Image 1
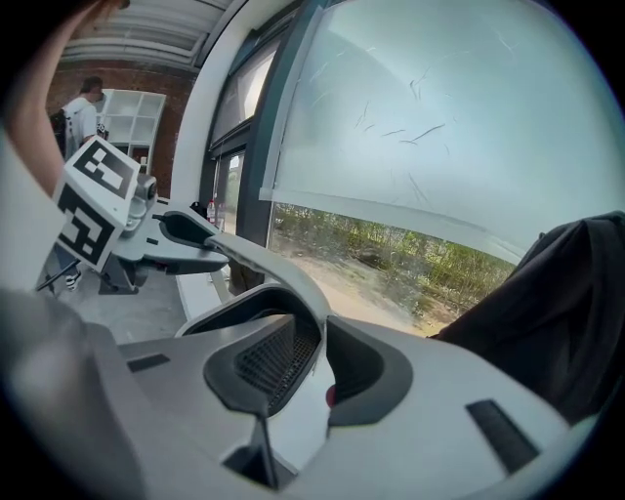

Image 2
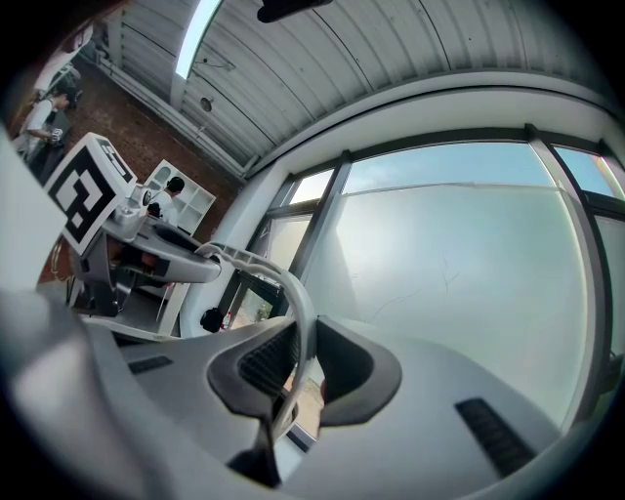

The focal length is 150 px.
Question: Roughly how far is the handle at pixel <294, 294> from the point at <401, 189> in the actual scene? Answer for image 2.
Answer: 40.5 inches

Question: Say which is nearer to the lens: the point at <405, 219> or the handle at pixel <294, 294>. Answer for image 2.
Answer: The handle at pixel <294, 294>

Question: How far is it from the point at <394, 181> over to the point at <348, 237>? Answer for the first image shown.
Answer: 7.6 inches

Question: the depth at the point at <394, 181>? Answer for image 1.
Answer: 11.7 inches

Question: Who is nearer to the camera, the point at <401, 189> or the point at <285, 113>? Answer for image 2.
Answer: The point at <401, 189>

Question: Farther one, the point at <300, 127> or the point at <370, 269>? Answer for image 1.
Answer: The point at <300, 127>

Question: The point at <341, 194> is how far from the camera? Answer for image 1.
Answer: 15.3 inches

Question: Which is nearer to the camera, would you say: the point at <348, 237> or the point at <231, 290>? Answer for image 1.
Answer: The point at <348, 237>

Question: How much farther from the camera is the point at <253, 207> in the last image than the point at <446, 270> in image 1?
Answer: 53.0 inches

